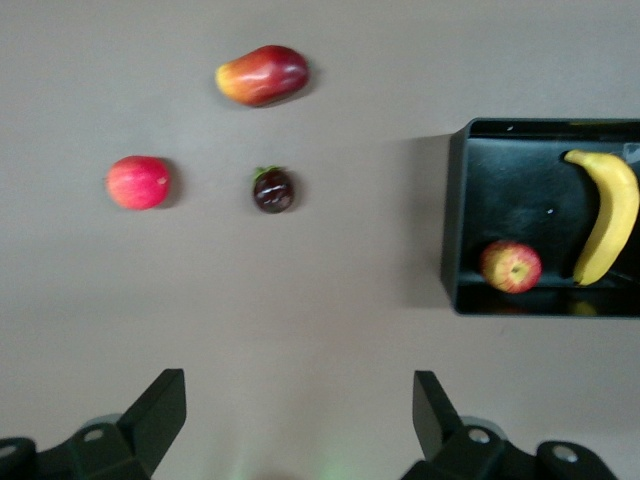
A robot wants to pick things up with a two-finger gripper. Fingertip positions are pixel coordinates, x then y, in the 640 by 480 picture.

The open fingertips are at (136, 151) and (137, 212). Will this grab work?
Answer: Yes

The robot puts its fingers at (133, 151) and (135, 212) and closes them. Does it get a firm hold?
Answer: Yes

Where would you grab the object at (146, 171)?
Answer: [[134, 150], [147, 214]]

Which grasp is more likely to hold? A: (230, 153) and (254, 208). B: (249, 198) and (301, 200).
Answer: B

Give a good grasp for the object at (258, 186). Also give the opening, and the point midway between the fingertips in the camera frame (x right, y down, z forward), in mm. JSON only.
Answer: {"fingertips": [[263, 162], [287, 216]], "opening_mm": 82, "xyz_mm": [-67, -77, 549]}

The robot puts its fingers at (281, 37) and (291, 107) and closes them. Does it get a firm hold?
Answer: Yes

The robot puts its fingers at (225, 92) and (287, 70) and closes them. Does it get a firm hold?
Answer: No

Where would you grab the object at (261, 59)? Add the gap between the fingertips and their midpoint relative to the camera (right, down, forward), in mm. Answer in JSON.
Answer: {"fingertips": [[253, 46], [275, 109]], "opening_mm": 84, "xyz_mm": [-78, -221, 513]}

